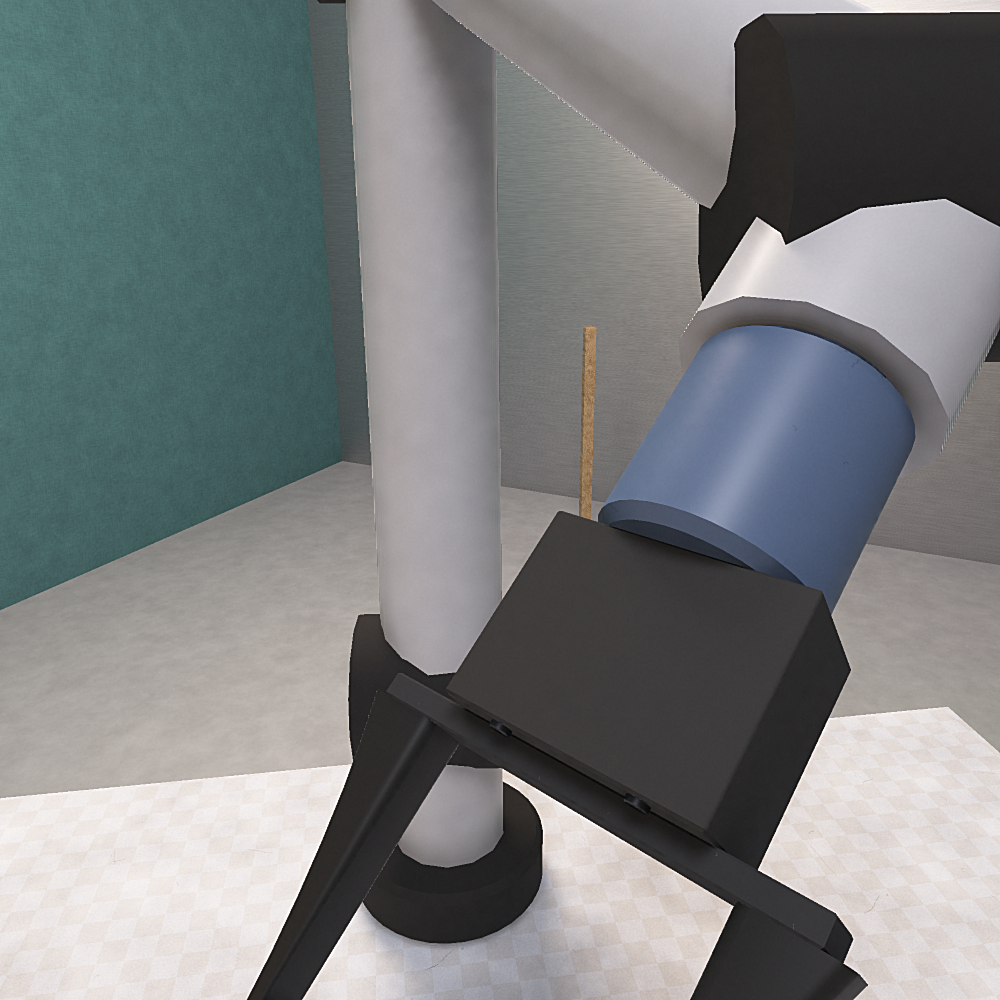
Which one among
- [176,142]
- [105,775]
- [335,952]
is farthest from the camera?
[176,142]

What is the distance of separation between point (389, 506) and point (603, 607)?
26.0cm

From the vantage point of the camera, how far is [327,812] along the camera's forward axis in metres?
0.579

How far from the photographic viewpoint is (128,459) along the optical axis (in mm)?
2577

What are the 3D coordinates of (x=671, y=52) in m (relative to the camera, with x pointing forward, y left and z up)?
(0.242, -0.049, 0.127)

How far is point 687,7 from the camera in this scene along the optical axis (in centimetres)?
24.0

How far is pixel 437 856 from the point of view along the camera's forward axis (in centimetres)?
48.2

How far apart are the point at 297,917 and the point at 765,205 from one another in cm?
19.3

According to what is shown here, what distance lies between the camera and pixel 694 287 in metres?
2.652

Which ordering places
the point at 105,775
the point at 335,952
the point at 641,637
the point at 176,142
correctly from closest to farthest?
1. the point at 641,637
2. the point at 335,952
3. the point at 105,775
4. the point at 176,142

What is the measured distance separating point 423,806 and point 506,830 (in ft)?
0.219

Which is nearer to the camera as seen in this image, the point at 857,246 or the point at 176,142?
the point at 857,246

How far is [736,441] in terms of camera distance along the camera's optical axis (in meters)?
0.174

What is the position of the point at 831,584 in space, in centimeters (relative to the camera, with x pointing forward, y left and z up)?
(17.3, -6.7, -1.7)

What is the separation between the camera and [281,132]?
294.2 centimetres

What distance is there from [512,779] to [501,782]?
0.121 metres

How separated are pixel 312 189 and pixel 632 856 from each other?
3.021 metres

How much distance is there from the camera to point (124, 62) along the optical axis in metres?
2.369

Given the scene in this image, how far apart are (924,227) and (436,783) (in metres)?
0.374

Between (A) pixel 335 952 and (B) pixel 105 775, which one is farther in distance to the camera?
(B) pixel 105 775

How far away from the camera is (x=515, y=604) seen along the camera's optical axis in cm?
18.8

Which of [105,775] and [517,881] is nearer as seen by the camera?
[517,881]

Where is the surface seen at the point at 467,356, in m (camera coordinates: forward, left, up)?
(0.400, 0.015, 0.067)
